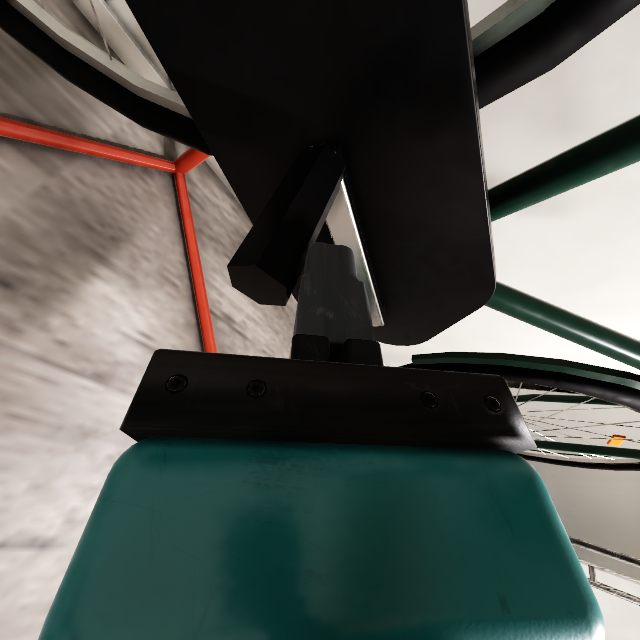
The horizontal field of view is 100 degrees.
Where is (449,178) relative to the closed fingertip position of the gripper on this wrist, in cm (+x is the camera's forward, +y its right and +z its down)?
(2.9, 7.6, -6.3)

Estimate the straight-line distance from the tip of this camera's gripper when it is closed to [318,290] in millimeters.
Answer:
37

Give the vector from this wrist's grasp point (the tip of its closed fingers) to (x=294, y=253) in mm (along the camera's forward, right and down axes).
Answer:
(-16, -13, -7)

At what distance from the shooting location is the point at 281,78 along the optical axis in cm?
14.3

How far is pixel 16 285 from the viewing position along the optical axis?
0.491m

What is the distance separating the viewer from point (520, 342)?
1.070m

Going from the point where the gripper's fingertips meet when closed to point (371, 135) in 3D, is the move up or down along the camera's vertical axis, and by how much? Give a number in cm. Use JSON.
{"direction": "up", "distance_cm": 8.5}

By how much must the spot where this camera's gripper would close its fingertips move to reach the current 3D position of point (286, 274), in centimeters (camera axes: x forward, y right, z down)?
(-2.1, -1.6, 0.3)

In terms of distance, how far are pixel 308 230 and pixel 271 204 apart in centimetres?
2.2

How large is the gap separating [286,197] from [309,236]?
0.022 m

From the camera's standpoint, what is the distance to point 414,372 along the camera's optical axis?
7.2cm

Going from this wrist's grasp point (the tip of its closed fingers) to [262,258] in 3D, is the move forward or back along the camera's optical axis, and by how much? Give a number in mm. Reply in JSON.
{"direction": "back", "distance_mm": 26}

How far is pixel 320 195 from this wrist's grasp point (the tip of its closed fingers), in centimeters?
4.0

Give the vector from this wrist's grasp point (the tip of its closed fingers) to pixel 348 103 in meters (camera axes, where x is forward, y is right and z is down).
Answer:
(0.014, 0.013, -0.095)

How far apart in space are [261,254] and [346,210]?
0.093 metres

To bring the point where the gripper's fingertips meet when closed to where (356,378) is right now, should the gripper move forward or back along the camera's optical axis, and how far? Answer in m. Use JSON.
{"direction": "back", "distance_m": 0.062}

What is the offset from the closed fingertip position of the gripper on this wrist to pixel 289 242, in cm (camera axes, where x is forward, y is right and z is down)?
(-1.6, -1.5, -1.1)

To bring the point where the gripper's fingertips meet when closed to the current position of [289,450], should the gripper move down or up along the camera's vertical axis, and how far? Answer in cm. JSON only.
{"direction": "down", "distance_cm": 4.9}

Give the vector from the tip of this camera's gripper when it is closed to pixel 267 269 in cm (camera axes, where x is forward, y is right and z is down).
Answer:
(-2.6, -2.3, 0.2)

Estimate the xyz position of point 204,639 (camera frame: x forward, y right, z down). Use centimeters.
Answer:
(3.8, -1.6, 4.5)
